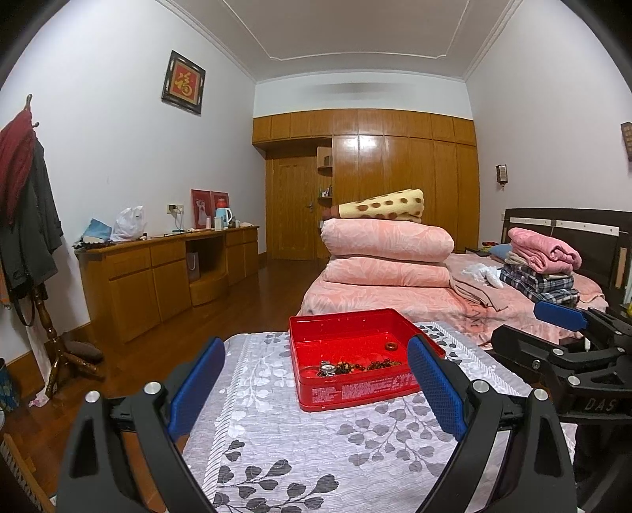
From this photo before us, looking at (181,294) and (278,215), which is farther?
(278,215)

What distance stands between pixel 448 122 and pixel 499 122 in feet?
3.058

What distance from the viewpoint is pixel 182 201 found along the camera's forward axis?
2.173m

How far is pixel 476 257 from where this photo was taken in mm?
2000

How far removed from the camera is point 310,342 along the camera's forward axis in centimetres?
53.2

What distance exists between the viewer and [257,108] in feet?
11.013

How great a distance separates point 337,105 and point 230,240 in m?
2.670

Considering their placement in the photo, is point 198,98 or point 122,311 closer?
point 122,311

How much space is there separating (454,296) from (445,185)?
110.18 inches

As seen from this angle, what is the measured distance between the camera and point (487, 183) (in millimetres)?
2691

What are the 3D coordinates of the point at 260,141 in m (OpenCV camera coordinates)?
(-0.904, -2.062, 3.454)

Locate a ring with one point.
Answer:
(391, 346)

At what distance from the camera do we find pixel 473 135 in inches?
109.88

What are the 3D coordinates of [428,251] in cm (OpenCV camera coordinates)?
(52.5, -8.0, 104.8)

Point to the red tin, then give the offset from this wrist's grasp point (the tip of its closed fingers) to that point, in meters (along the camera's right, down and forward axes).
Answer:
(358,394), offset (0.062, 0.152, 0.193)

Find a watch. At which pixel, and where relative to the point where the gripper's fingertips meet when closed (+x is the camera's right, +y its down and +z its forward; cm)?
(327, 369), offset (1.9, 14.1, 26.9)

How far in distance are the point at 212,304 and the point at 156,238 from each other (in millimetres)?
805

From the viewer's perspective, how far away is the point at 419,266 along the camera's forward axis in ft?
3.572

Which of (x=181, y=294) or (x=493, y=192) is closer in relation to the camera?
(x=181, y=294)

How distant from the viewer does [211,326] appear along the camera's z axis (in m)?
1.601
